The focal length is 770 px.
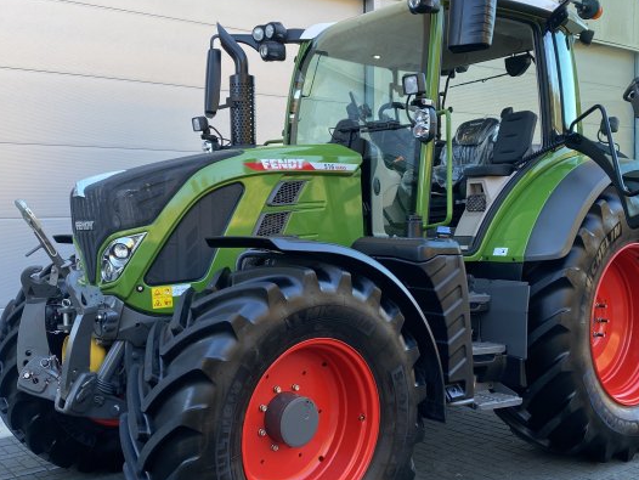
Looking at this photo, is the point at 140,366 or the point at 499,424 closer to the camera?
the point at 140,366

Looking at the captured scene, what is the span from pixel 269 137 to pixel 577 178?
344 cm

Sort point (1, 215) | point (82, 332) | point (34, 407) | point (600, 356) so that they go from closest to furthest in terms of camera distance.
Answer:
point (82, 332), point (34, 407), point (600, 356), point (1, 215)

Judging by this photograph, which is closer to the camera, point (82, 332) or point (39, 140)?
point (82, 332)

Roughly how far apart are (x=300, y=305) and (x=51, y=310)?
1434 millimetres

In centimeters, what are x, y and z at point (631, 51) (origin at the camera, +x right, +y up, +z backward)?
(169, 102, -424)

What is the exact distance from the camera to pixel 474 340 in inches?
154

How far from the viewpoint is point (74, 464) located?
13.6 feet

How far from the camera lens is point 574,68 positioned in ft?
14.7

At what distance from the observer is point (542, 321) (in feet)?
12.8

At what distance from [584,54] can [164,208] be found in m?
2.67

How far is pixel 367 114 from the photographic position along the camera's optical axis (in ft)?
13.5

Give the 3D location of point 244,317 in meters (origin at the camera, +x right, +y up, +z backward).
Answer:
(-0.26, -0.27, -2.66)

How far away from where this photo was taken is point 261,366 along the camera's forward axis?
272cm

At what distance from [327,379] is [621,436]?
1847 millimetres

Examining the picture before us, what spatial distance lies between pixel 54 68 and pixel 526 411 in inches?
163

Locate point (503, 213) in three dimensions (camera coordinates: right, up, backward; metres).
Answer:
(0.97, 0.14, -4.10)

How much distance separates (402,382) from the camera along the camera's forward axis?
3073 mm

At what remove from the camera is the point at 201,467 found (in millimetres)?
2535

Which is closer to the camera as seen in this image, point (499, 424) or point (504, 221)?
point (504, 221)

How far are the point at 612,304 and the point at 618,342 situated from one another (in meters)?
0.23

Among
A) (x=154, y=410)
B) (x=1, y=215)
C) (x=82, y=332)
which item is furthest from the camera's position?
(x=1, y=215)

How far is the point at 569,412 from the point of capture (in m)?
3.88
